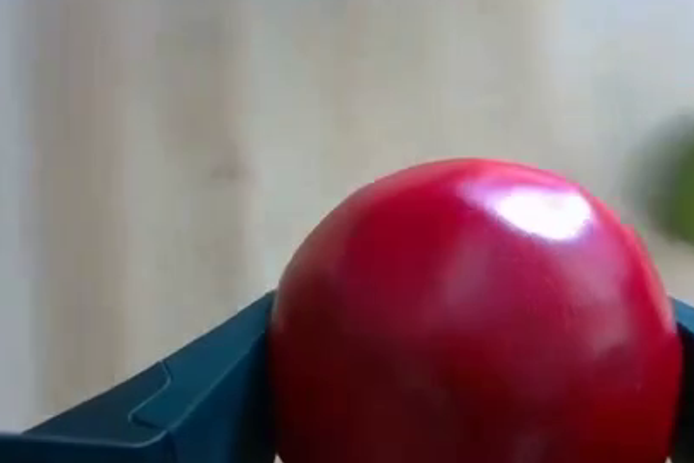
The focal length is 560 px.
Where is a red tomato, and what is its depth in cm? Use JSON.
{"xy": [476, 359], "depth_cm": 6.6}
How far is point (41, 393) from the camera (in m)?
0.183
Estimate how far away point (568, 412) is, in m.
0.067
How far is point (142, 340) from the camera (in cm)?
19.1
